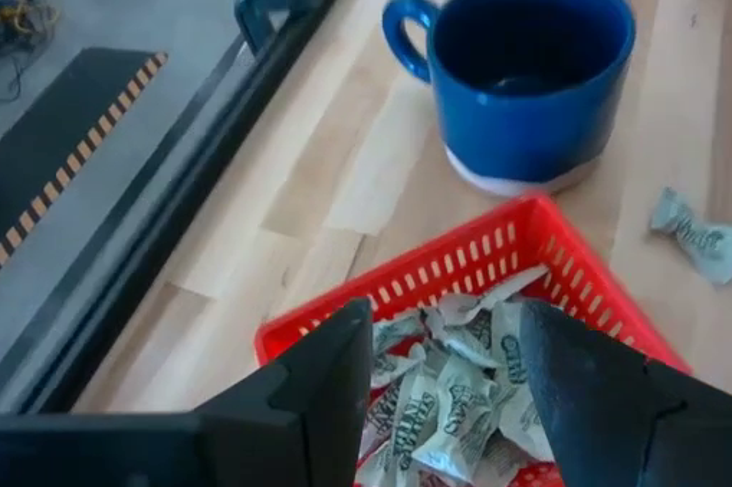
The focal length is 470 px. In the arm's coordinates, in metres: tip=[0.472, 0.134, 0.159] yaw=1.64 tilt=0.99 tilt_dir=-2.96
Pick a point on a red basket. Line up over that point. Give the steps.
Red basket: at (521, 237)
Where the gripper would land: (474, 428)
Error right in the image: about 0.032 m
Error up in the image: about 0.090 m
Image right, in the arm's axes = (cos(yaw), sin(yaw)) = (cos(1.64), sin(1.64)) = (-0.069, 0.998)
Image up, in the arm's axes = (-sin(yaw), cos(yaw)) = (-0.998, -0.069)
Move = error right * image right + error up * image up = 0.032 * (-0.069, 0.998) + 0.090 * (-0.998, -0.069) = (-0.092, 0.026) m
Target = tip + move = (0.472, 0.134) + (-0.092, 0.026) = (0.380, 0.160) m
Length of the move = sqrt((-0.092)^2 + 0.026^2) = 0.096 m
Already lined up (within 0.02 m)? 0.096 >= 0.02, so no
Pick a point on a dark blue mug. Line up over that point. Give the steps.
Dark blue mug: at (531, 36)
Where the gripper would land: (474, 428)
Error right in the image: about 0.056 m
Error up in the image: about 0.217 m
Image right, in the arm's axes = (cos(yaw), sin(yaw)) = (cos(1.64), sin(1.64)) = (-0.069, 0.998)
Image up, in the arm's axes = (-sin(yaw), cos(yaw)) = (-0.998, -0.069)
Move = error right * image right + error up * image up = 0.056 * (-0.069, 0.998) + 0.217 * (-0.998, -0.069) = (-0.220, 0.041) m
Target = tip + move = (0.472, 0.134) + (-0.220, 0.041) = (0.252, 0.175) m
Length of the move = sqrt((-0.220)^2 + 0.041^2) = 0.224 m
Already lined up (within 0.02 m)? 0.224 >= 0.02, so no
